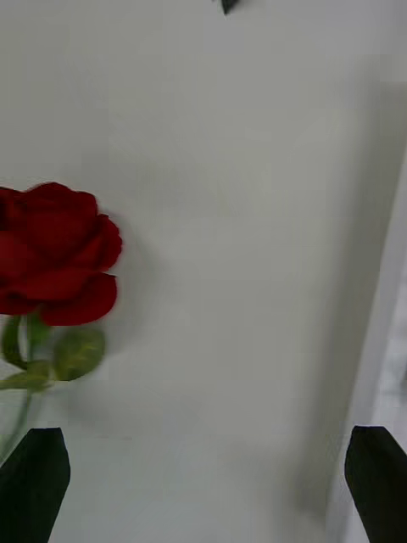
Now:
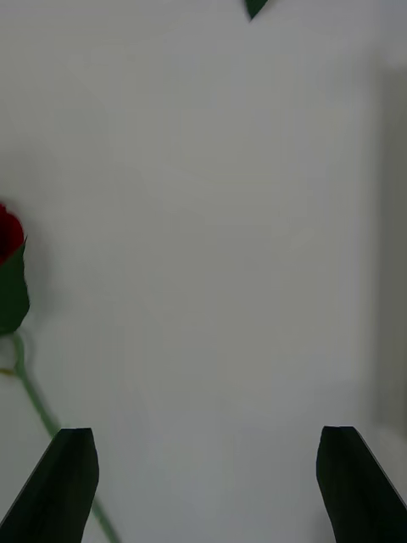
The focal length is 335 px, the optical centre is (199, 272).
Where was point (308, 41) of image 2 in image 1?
[290, 43]
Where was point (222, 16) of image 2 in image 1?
[194, 7]
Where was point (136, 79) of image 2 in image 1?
[93, 72]
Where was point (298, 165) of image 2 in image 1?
[255, 188]
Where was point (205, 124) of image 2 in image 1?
[157, 128]
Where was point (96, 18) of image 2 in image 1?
[62, 2]
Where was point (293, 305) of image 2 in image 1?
[224, 346]
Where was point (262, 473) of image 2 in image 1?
[162, 520]
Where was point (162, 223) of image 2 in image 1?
hidden
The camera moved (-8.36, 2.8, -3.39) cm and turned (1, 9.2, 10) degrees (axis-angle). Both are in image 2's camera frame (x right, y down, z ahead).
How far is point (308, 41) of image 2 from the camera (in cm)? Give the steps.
Match in image 1: (290, 43)
Lens distortion: small
With the camera's turn undone = (290, 43) rotated by (-1, -9.2, -10) degrees = (195, 49)
Shift in x = 195 - 308 = -113 px
Pixels from centre = 195 - 199 = -4 px
Depth = (focal length * move right - pixels from centre * move ahead) / shift = (335 * (-8.36) - (-4) * (-3.39)) / (-113) = (-2800.6 - 13.56) / (-113) = -2814.16 / (-113) = 24.9 cm
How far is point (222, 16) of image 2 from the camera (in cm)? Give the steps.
Match in image 1: (194, 7)
Lens distortion: too large to triangulate
Estimated depth ≈ 24.4 cm
